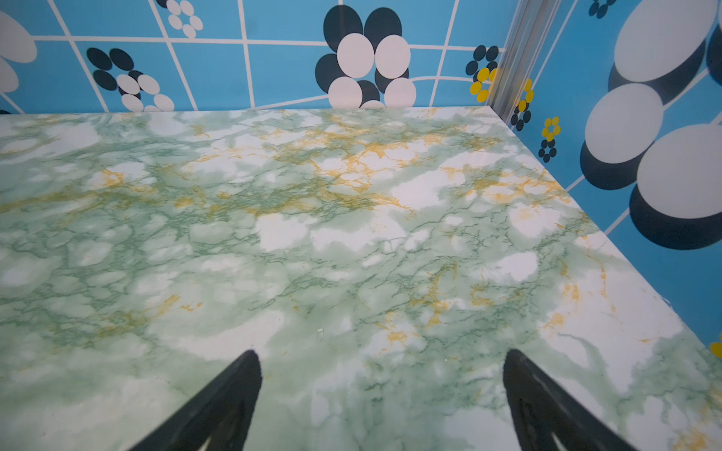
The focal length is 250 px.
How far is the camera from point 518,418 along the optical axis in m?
0.087

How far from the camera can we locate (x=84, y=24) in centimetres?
31.1

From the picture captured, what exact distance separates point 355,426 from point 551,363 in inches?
5.18

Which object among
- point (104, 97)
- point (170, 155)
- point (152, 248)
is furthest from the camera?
point (104, 97)

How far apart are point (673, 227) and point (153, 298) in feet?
1.469

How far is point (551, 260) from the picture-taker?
0.222m

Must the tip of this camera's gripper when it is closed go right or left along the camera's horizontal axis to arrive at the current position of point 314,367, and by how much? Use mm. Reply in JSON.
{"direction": "left", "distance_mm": 40}

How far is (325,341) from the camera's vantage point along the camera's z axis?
16.8 centimetres

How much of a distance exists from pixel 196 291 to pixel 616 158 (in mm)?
429

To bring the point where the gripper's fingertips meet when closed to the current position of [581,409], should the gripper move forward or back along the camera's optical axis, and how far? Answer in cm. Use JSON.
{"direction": "back", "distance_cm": 2.2}

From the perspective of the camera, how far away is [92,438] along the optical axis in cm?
13.2

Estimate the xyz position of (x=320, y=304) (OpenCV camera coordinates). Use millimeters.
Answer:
(-43, 59, 184)

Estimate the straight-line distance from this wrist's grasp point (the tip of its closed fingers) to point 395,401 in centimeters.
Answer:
7.5

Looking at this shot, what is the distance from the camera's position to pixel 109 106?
0.370 meters

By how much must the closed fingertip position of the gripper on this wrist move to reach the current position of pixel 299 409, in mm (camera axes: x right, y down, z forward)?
(-45, 52, 50)

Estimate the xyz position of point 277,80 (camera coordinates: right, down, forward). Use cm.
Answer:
(-15.7, -19.6, 38.3)

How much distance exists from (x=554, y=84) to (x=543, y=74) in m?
0.027

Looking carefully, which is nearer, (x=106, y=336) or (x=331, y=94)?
(x=106, y=336)

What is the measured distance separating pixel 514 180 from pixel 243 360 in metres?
0.302

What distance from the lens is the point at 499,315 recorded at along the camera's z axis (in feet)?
0.613

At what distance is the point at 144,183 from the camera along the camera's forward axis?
0.253m

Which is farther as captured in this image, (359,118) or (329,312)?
(359,118)

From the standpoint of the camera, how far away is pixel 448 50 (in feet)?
1.283

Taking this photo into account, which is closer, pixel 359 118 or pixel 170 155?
pixel 170 155

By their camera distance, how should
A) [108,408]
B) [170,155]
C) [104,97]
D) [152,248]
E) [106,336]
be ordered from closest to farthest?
[108,408] → [106,336] → [152,248] → [170,155] → [104,97]

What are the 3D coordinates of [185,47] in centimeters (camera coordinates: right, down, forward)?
(-26.4, -21.7, 34.0)

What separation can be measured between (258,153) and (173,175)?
0.283 feet
